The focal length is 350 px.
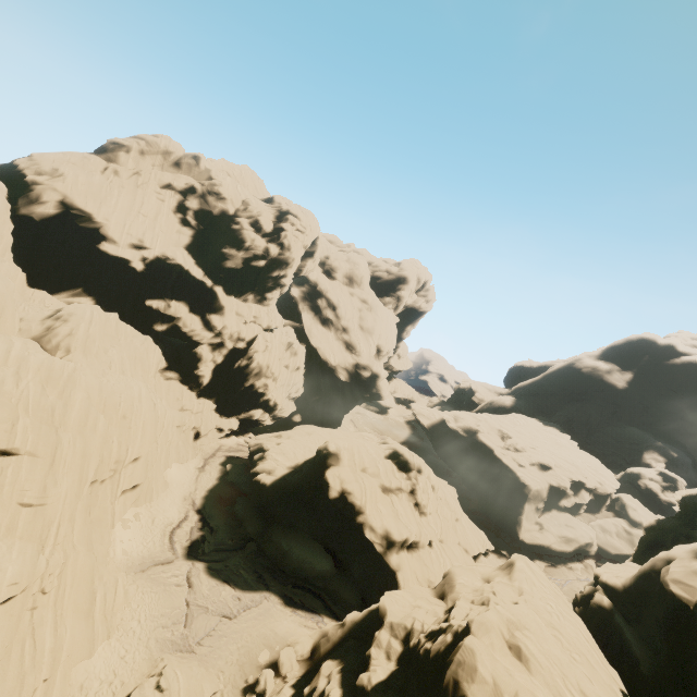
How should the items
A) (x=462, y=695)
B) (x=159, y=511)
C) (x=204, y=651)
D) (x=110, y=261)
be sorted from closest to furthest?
1. (x=462, y=695)
2. (x=204, y=651)
3. (x=159, y=511)
4. (x=110, y=261)

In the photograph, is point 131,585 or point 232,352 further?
point 232,352

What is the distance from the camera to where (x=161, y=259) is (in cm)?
4791

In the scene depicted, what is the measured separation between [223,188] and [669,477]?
90193 mm

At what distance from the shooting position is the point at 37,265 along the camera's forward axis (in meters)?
42.2

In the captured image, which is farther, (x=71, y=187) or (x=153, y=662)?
(x=71, y=187)

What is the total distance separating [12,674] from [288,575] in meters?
18.3

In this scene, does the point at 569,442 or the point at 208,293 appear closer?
the point at 208,293

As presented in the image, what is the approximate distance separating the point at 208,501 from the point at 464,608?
89.8 ft

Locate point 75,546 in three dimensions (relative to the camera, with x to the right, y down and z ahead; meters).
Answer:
(-17.23, 12.49, 22.02)

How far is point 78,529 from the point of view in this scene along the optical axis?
930 inches

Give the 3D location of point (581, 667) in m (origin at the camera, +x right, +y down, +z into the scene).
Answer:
(10.98, 15.04, 16.45)

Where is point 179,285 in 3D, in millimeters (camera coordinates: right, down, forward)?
(-24191, -8945, 49781)

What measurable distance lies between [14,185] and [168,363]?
26.9 meters

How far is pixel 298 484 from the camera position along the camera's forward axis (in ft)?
112

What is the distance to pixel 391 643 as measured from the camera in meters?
19.0

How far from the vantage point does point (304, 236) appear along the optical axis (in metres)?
57.8

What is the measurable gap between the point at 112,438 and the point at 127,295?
25.2 meters

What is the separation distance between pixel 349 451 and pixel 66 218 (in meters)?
43.5

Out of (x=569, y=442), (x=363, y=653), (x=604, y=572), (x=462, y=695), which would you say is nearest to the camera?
(x=462, y=695)

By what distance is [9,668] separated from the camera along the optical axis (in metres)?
15.5

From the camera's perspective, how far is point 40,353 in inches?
995

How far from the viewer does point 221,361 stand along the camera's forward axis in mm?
49531
